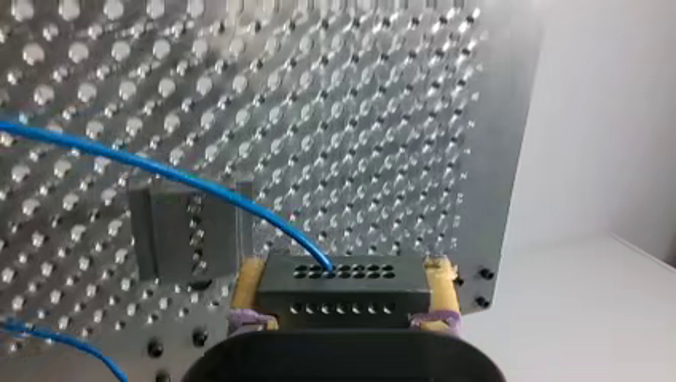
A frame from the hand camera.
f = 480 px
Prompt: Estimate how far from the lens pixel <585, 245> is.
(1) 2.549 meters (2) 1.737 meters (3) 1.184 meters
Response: 3

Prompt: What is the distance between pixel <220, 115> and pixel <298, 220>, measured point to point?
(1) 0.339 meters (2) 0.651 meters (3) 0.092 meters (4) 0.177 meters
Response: 3

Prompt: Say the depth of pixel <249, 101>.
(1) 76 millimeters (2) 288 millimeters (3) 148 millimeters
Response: 2

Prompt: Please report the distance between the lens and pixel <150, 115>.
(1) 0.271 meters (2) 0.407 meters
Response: 1

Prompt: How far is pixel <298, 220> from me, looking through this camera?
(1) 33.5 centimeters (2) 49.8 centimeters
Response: 1

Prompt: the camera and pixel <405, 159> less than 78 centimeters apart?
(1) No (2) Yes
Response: 2

